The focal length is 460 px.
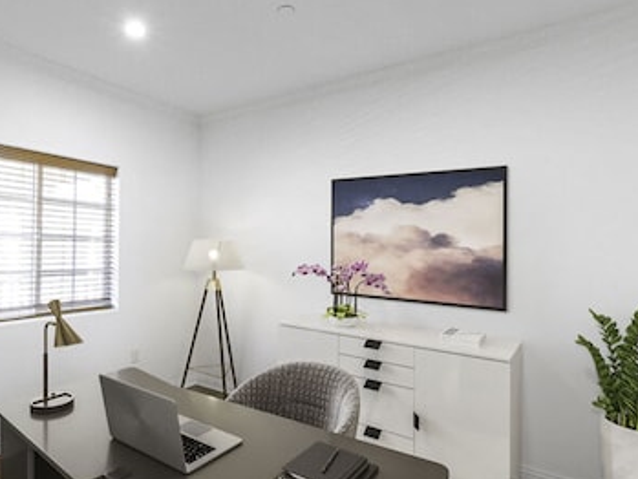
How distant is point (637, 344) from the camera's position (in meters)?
2.49

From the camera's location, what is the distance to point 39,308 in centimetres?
292

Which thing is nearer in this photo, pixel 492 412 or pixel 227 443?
pixel 227 443

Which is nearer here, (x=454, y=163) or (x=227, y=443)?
(x=227, y=443)

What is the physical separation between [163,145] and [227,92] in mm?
757

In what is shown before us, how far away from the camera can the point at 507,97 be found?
296 cm

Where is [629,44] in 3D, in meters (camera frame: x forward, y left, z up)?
(2.67, -1.54, 1.00)

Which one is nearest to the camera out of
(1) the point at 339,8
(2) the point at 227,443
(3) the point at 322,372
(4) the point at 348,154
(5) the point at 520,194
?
(2) the point at 227,443

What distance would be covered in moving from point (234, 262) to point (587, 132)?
2.47 metres

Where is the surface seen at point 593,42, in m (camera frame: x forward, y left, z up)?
(2.75, -1.42, 1.05)

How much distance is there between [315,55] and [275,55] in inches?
10.3

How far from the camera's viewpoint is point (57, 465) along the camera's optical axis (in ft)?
4.08

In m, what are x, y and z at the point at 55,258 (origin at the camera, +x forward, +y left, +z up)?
(3.04, 1.92, -0.14)

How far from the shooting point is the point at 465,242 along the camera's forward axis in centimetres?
303

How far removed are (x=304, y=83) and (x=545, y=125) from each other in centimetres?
162

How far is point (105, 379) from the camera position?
136 cm

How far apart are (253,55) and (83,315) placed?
2214 millimetres

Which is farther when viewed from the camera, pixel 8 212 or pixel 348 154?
pixel 348 154

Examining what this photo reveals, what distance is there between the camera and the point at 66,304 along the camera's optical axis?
3125 millimetres

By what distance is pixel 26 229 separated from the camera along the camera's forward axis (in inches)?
112

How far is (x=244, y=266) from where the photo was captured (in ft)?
13.0

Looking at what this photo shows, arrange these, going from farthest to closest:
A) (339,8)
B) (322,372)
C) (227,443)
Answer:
(339,8), (322,372), (227,443)

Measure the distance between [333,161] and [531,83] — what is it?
4.33 ft
